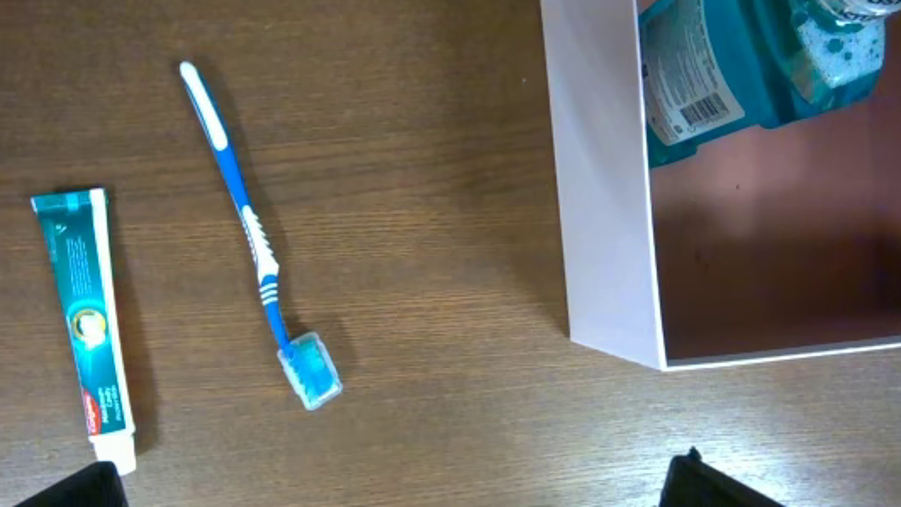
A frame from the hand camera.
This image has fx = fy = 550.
Suppose the mouthwash bottle seen at (761, 55) gets towed away from the toothbrush seen at (301, 353). Which side of the mouthwash bottle seen at (761, 55) is at the front, left or right?
right

Suppose the image is rotated so its left edge becomes the top edge. Would the mouthwash bottle seen at (761, 55) be above or below the toothpaste tube seen at (70, 211)?
below

Starting a slow upward pan at the bottom of the picture, which would a viewer see before the other: the mouthwash bottle seen at (761, 55) or the toothbrush seen at (301, 353)?
the toothbrush

Scanning this photo from bottom to top, which of the toothbrush seen at (301, 353) or the toothpaste tube seen at (70, 211) do you reach last?
the toothpaste tube

Which way should I push the toothpaste tube seen at (70, 211) to get it farther from the toothbrush seen at (301, 353): right or left, from the camera's view?
left

Suppose the toothbrush seen at (301, 353) and the mouthwash bottle seen at (761, 55) were aligned directly in front of the lens, one behind the other. Which would be hidden, the mouthwash bottle seen at (761, 55) or the toothbrush seen at (301, 353)?
the toothbrush

